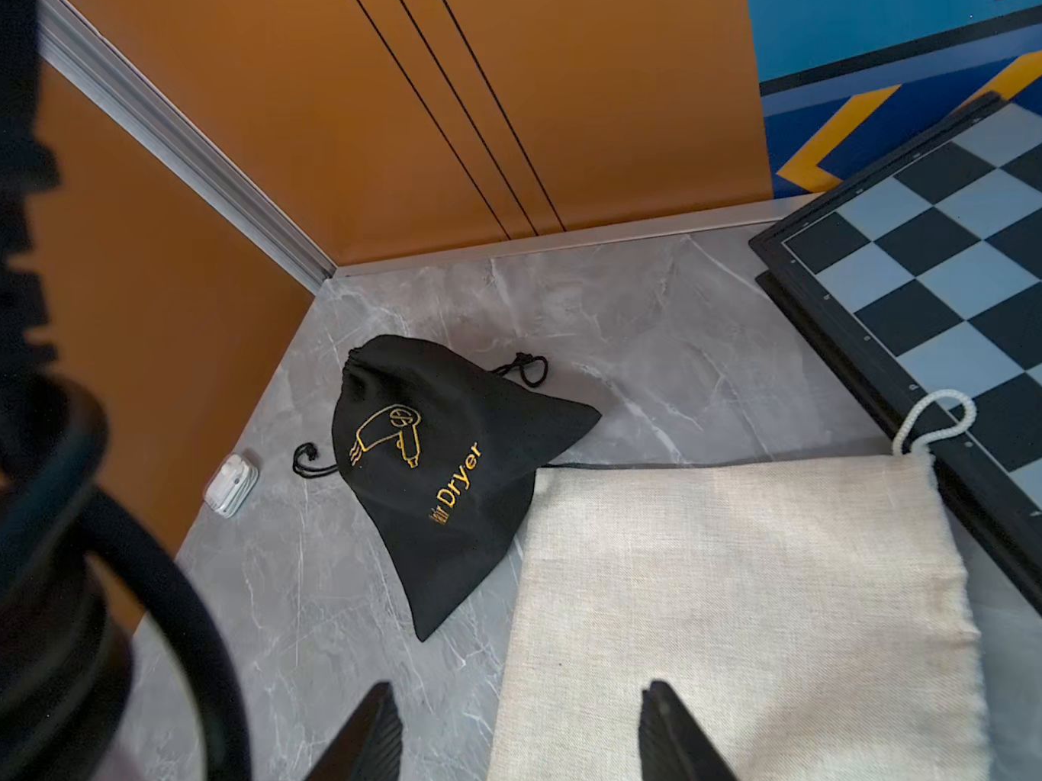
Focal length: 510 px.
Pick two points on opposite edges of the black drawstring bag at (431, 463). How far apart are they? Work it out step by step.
True size ≈ 17.7 cm
Edge pixels: (338, 399), (518, 524)
Apparent size = sqrt((518 - 338)^2 + (524 - 399)^2) = 219 px
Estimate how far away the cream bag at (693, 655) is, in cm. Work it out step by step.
True size ≈ 24.5 cm
Edge pixels: (505, 667), (977, 637)
Apparent size = sqrt((977 - 505)^2 + (667 - 637)^2) = 473 px
Depth = focal length * true size / apparent size = 510 * 24.5 / 473 = 26.4 cm
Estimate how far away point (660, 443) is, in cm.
36.0
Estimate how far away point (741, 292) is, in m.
0.384
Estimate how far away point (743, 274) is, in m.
0.391
